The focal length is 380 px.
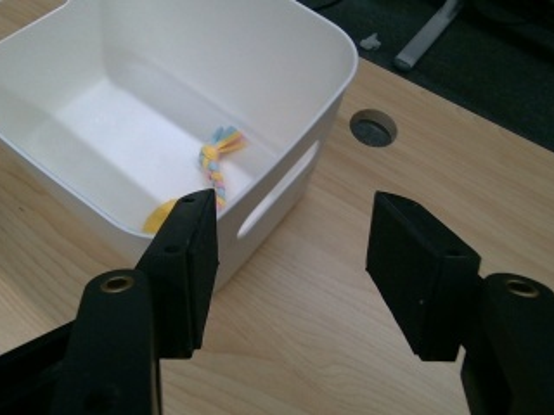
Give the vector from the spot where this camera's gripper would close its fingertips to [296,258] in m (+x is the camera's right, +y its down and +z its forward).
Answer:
(0.012, 0.037, 0.206)

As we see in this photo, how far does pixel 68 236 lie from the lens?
1.015ft

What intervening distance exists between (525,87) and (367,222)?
1.356 meters

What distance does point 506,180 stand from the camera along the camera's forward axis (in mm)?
376

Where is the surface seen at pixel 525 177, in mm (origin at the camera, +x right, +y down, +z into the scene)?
(245, -30, 380)

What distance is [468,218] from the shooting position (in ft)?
1.155

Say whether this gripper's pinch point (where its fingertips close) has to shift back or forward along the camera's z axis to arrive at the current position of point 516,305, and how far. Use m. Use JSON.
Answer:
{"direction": "back", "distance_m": 0.047}

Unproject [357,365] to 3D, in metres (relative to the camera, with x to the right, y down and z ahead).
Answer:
(0.060, 0.119, 0.285)

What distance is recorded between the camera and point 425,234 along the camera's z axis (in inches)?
3.25

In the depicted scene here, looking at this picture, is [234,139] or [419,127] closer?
[234,139]

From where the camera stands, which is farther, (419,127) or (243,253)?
(419,127)

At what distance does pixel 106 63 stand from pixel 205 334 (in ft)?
0.920

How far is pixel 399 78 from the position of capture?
16.79 inches

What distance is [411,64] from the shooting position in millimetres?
1300

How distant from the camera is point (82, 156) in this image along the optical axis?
336 millimetres

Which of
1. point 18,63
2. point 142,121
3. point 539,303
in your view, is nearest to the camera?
point 539,303

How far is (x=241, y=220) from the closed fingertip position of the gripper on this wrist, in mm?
92

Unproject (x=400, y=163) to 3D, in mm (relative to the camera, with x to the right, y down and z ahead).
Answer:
(121, -43, 373)

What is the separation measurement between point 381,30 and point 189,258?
60.39 inches

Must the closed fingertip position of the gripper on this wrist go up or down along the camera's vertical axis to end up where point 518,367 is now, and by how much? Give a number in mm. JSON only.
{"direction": "down", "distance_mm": 17}

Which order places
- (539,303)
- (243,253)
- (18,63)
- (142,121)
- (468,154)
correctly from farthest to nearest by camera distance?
1. (468,154)
2. (142,121)
3. (18,63)
4. (243,253)
5. (539,303)

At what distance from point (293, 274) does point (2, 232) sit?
24.7 cm

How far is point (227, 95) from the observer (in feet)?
1.163

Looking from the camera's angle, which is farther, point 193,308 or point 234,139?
point 234,139

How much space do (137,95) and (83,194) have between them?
11.7 cm

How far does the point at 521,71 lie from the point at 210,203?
164.5cm

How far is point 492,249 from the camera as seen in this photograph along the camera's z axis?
34.0 cm
